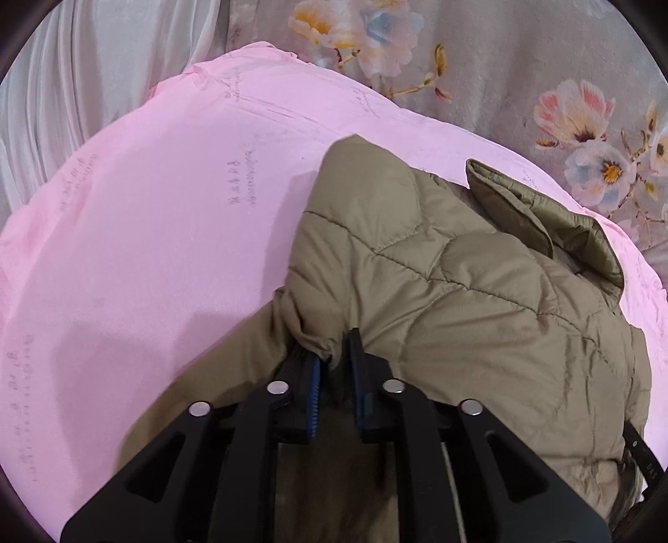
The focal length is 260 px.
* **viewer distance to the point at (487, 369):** 10.4 centimeters
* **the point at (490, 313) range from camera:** 11.9 centimeters
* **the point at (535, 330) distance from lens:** 10.9 centimeters
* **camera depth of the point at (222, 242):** 16.9 centimeters
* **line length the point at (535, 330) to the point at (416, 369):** 7.6 centimeters
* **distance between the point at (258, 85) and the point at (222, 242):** 28.8 centimeters
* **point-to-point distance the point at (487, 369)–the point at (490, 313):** 3.1 centimeters
